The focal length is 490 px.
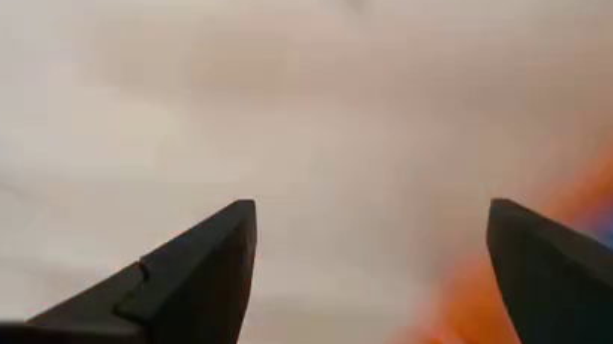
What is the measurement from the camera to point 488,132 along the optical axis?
0.195 meters

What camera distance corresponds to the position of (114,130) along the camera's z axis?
0.781 feet

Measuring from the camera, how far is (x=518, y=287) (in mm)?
92

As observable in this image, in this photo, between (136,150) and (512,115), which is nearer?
(512,115)

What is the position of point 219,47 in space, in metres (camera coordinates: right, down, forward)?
(-0.039, -0.056, 0.215)

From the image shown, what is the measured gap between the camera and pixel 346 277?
22.5 centimetres

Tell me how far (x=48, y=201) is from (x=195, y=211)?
82mm

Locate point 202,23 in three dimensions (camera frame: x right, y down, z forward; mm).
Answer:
(-46, -66, 215)

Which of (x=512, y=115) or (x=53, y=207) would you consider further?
(x=53, y=207)

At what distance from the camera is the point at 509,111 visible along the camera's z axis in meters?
0.191

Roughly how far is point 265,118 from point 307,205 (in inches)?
1.70

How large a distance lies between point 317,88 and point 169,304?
0.505 feet

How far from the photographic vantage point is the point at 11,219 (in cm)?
26.6

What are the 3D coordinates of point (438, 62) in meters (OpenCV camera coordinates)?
(0.054, -0.045, 0.193)

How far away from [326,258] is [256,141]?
6.2 cm

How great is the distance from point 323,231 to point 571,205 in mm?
105

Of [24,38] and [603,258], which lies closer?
[603,258]

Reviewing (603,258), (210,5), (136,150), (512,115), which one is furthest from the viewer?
(136,150)

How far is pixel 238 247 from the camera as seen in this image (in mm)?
92

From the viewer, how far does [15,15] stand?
0.780 ft

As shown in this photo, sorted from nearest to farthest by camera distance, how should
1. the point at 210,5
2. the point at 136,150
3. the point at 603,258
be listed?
the point at 603,258 → the point at 210,5 → the point at 136,150

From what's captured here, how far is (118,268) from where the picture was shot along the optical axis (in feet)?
0.838
